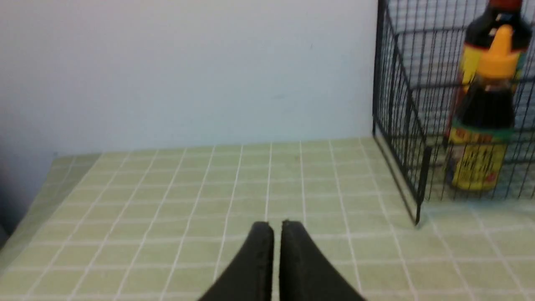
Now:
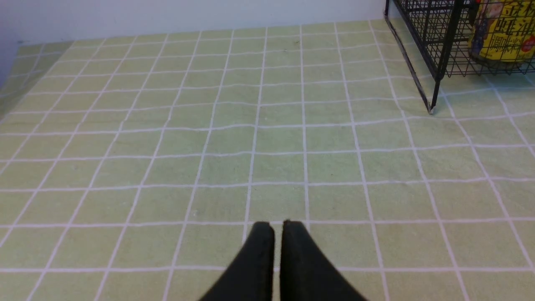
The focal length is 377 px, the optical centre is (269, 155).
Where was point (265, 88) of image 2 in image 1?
[271, 201]
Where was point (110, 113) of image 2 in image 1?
[135, 224]
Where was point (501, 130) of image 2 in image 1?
[478, 244]
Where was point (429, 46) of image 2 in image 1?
[409, 171]
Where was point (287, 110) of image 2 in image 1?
hidden
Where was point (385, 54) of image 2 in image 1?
[375, 170]
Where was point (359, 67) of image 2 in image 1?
[352, 182]
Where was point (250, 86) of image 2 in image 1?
[258, 199]
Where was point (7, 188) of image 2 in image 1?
[43, 297]
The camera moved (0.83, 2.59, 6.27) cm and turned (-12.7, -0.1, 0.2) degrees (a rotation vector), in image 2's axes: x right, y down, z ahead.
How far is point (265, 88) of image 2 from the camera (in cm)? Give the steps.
Same point in image 1: (271, 201)
Lens distortion: small
Without the rotation = (271, 201) rotated by (12.7, 0.1, -0.2) degrees = (272, 117)
Shift in y = 117 - 88 = 29 px
Pixels from centre = 117 - 155 = -38 px
Depth = (focal length × move down - pixels from centre × move ahead) / shift = (377 × 2.59 - (-38) × 6.27) / 29 = (976.43 - (-238.26)) / 29 = 1214.69 / 29 = 41.9 cm
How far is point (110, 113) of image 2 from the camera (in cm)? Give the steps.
Same point in image 1: (135, 224)
Lens distortion: small
Without the rotation = (135, 224) rotated by (12.7, 0.1, -0.2) degrees = (138, 140)
Shift in x = 138 - 110 = 28 px
Pixels from centre = 138 - 269 = -131 px
Depth = (focal length × move right - pixels from centre × move ahead) / shift = (377 × 0.83 - (-131) × 6.27) / 28 = (312.91 - (-821.37)) / 28 = 1134.28 / 28 = 40.5 cm
